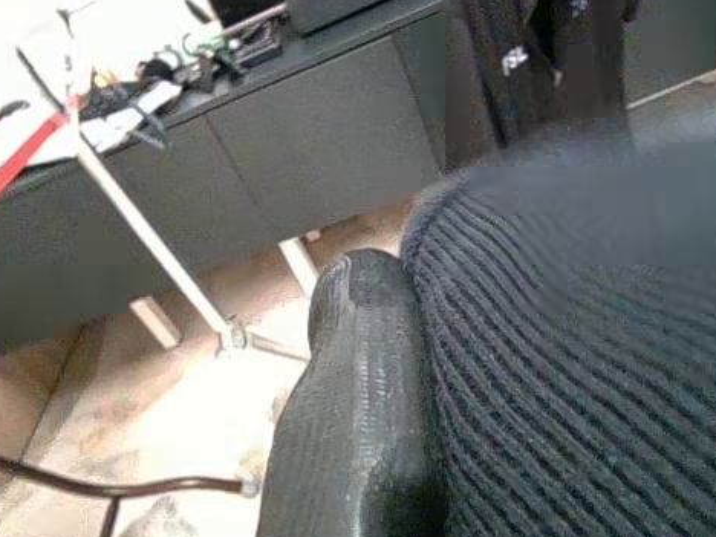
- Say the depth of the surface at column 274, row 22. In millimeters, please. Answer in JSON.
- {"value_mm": 1212}
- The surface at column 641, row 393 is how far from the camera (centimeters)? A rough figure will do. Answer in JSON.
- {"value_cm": 6}
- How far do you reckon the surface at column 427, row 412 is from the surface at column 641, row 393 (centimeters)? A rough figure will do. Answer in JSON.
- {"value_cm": 2}
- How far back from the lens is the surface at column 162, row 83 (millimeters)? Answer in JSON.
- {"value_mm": 1146}
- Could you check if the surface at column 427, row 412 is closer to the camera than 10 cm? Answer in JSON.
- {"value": true}
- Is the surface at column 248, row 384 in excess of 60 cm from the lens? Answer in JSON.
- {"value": true}
